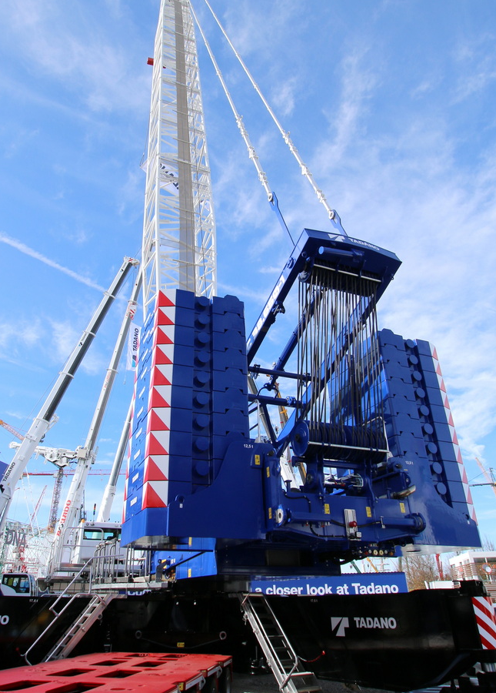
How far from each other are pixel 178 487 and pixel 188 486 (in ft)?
0.70

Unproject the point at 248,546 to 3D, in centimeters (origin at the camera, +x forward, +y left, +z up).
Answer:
(1056, 1, -404)

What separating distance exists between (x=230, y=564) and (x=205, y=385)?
3604 millimetres

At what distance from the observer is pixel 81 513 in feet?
112

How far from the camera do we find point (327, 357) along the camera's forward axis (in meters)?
11.8

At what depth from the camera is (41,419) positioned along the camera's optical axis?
27199 millimetres

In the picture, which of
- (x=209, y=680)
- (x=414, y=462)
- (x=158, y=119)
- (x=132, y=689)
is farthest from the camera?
(x=158, y=119)

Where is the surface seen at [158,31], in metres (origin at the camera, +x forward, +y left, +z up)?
(26.50, 4.59, 16.09)

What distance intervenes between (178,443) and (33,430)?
64.6ft

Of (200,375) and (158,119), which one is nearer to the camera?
(200,375)

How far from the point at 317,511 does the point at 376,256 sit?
18.8 ft

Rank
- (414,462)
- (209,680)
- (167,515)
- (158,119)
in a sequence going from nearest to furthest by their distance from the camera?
(209,680), (167,515), (414,462), (158,119)

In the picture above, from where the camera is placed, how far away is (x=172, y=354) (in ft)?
35.8

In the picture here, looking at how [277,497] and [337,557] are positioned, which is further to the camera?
[337,557]

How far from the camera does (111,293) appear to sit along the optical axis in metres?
34.5

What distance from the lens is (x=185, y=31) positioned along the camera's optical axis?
26.5m

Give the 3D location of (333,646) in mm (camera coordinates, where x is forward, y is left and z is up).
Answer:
(8244, -1330, -4702)

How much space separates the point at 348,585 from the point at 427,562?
70.1 m

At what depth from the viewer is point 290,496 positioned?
9.86m

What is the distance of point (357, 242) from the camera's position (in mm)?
11859

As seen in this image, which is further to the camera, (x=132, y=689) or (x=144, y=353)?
(x=144, y=353)

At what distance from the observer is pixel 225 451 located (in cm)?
1027

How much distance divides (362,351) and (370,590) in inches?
215
